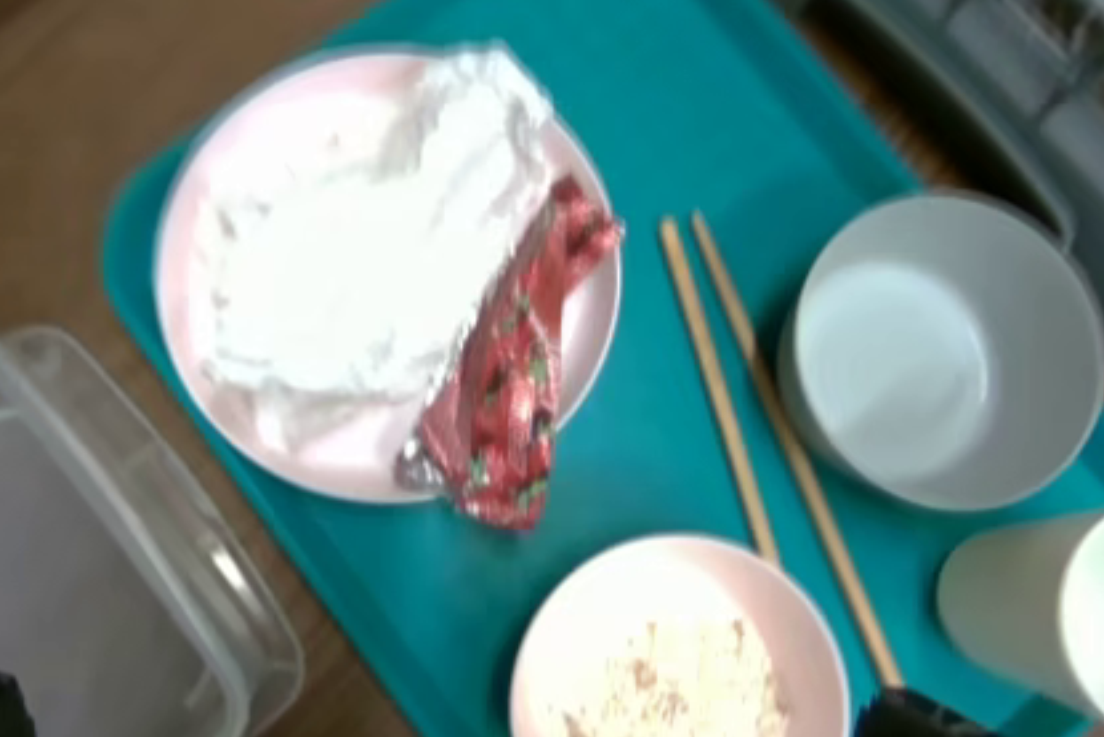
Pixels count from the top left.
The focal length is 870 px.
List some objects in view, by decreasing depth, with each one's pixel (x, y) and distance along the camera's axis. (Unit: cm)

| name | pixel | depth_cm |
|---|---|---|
| wooden chopstick | [708, 360] | 36.3 |
| wooden chopstick | [799, 461] | 35.7 |
| pink plate | [288, 110] | 35.4 |
| crumpled white plastic wrapper | [347, 275] | 34.9 |
| red wrapper | [488, 432] | 31.7 |

